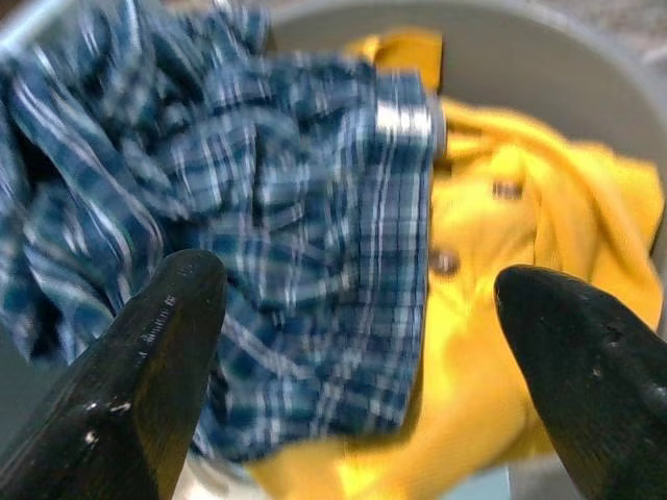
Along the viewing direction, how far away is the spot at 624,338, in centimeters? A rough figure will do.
It's roughly 7 cm from the lens.
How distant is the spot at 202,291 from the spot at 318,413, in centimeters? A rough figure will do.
My estimate is 7 cm.
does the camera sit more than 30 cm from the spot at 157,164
No.
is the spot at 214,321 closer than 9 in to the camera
Yes.
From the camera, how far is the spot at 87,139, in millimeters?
159 mm or so.
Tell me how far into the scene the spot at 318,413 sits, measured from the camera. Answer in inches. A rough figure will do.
It's about 5 in away.
